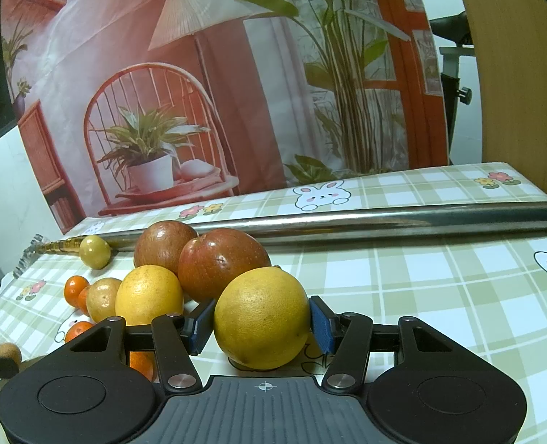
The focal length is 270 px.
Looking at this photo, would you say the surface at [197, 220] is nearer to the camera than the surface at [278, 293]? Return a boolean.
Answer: false
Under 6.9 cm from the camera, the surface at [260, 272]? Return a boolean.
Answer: false
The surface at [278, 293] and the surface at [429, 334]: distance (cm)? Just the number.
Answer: 6.8
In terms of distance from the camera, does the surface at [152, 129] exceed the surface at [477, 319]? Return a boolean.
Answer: true
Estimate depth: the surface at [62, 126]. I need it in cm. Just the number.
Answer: 58.9
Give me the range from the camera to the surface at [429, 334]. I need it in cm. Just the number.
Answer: 7.3
